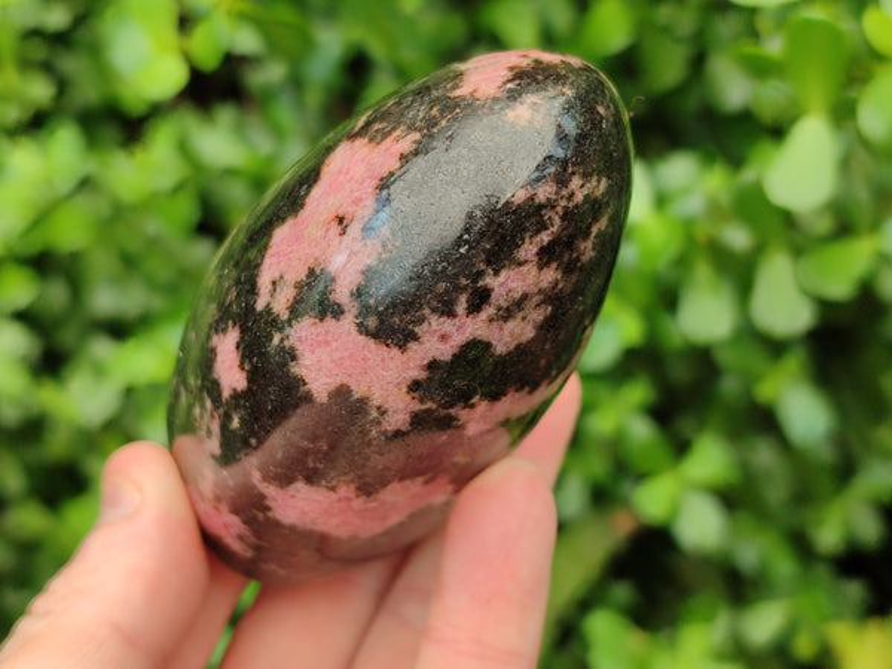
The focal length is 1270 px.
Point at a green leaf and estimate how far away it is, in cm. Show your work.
Location: (805, 165)
Opposite edges: (788, 208), (824, 116)
Span in the image = √((824 - 788)² + (208 - 116)²) = 99 px
Physical span ≈ 2.8 cm
Depth = focal length · physical span / span in the image = 1270 · 2.8 / 99 = 35.9 cm
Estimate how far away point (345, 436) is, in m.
0.316
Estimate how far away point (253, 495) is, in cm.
33.5
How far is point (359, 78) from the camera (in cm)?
46.7
